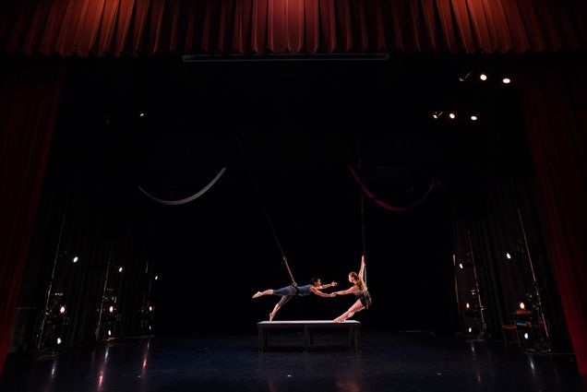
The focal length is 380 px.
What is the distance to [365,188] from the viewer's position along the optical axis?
7.67 metres

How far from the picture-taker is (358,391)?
2994mm

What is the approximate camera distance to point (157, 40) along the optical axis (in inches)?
150

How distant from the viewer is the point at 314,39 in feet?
12.7

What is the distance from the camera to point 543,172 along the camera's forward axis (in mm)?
3748

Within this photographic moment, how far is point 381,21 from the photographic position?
3881 mm

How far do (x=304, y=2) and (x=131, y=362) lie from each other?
4589 mm

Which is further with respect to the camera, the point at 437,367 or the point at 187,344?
the point at 187,344

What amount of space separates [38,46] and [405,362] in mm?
5283

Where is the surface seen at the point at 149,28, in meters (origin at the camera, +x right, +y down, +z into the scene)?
(-1.46, -1.71, 3.89)

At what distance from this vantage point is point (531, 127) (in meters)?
3.90

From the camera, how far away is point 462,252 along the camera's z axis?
8.42 metres

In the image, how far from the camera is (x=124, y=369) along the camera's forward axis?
410cm

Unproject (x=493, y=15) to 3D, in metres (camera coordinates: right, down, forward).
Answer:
(2.06, -1.86, 3.93)

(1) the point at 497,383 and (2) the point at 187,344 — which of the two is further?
(2) the point at 187,344

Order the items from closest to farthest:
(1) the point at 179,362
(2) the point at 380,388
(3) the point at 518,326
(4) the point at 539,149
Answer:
1. (2) the point at 380,388
2. (4) the point at 539,149
3. (1) the point at 179,362
4. (3) the point at 518,326

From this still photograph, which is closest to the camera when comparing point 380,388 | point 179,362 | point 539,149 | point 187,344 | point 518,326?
point 380,388

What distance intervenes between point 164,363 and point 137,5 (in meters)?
4.04

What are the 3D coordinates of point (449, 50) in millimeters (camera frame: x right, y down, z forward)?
(1560, -1463, 3828)

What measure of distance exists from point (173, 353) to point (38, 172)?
10.7ft

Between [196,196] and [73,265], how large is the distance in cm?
242

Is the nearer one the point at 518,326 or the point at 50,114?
the point at 50,114

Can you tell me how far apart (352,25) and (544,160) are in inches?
92.1
